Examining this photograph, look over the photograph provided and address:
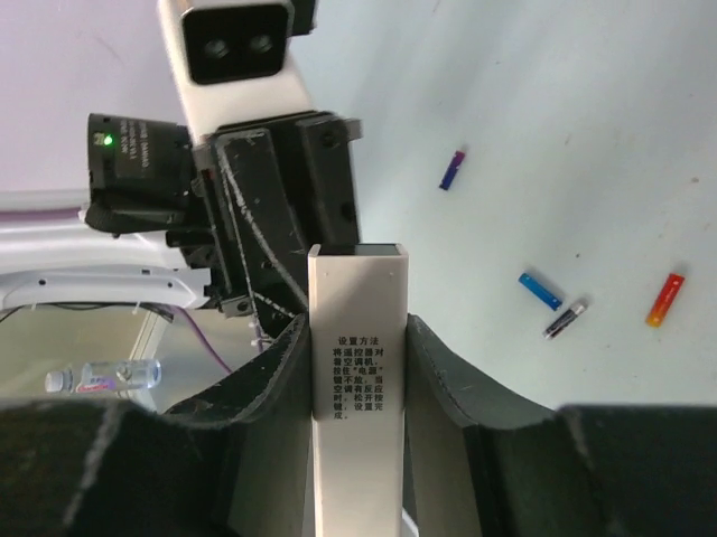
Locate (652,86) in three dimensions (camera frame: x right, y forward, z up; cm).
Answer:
(23.6, 35.3, 15.1)

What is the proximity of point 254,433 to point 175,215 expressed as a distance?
23.1 centimetres

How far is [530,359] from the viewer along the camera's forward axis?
399mm

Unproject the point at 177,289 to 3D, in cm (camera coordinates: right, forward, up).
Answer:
(-19.5, 45.9, -1.9)

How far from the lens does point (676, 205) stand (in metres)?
0.335

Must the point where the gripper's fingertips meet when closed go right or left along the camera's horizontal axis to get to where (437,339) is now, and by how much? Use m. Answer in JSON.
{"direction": "right", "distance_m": 0.021}

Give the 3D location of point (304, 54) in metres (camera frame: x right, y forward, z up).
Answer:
(-0.089, 0.657, 0.328)

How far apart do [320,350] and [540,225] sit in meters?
0.333

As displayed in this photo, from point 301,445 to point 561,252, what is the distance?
0.344 m

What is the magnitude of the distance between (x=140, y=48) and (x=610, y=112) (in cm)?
60.0

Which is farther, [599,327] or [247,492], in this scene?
[599,327]

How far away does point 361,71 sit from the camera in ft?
1.881

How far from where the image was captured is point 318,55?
0.633 metres

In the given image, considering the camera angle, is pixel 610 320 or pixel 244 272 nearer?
pixel 244 272

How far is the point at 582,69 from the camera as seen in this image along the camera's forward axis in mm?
391

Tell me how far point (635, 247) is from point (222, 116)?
32.8cm

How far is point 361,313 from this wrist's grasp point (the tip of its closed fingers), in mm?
24

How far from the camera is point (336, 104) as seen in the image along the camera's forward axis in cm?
60.1

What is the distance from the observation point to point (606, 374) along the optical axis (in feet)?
1.169

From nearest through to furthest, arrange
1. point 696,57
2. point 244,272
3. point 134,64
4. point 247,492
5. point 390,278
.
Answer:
point 247,492 < point 390,278 < point 244,272 < point 696,57 < point 134,64

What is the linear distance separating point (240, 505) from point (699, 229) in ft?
1.251

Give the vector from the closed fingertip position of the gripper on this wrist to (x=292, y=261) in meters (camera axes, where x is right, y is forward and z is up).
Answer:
(-0.029, 0.036, 0.021)

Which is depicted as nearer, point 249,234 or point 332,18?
point 249,234

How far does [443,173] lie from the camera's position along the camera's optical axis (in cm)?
47.8

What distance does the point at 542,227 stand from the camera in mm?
402

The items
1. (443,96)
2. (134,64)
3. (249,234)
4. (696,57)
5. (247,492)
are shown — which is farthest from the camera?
(134,64)

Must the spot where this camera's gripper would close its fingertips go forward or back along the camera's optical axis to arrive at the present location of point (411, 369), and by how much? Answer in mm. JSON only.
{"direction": "back", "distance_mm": 27}
